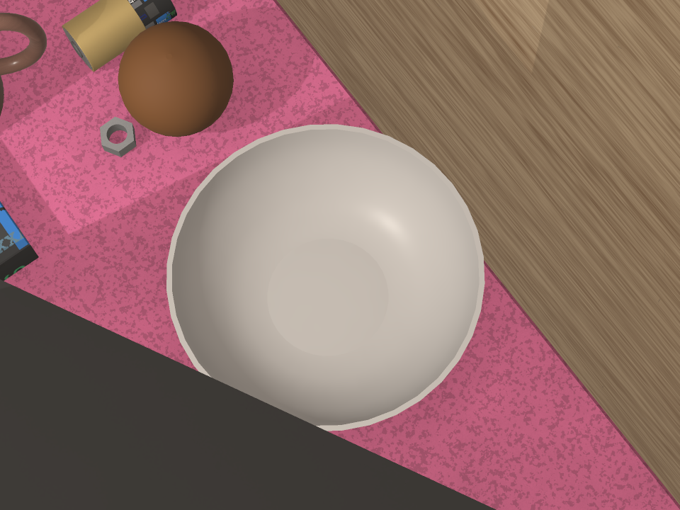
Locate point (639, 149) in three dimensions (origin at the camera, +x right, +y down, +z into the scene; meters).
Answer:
(0.187, -0.066, 1.026)

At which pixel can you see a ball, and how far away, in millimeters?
(176, 78), 924 millimeters

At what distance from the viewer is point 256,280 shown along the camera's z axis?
95.1 centimetres

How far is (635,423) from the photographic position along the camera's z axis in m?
1.457

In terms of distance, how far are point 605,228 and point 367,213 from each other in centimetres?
28.8

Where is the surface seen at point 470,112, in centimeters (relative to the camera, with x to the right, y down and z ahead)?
(10.3, -11.2, 130.1)

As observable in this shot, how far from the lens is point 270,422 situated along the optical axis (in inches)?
18.40

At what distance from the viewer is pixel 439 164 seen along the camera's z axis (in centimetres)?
149.1

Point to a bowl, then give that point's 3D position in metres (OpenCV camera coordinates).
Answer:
[326, 275], at (-0.008, 0.012, 0.953)

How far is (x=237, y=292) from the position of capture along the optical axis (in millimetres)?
947

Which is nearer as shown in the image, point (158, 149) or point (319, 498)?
point (319, 498)

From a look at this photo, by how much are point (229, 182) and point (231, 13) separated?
0.127 meters

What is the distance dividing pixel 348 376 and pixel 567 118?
0.918 ft

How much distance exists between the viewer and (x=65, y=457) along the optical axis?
0.466 meters

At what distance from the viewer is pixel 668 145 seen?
98.1cm

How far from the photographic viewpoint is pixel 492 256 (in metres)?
1.532

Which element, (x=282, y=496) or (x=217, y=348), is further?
(x=217, y=348)

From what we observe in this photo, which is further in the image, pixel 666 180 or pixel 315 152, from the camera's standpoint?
pixel 666 180

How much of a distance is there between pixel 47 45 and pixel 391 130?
614 mm
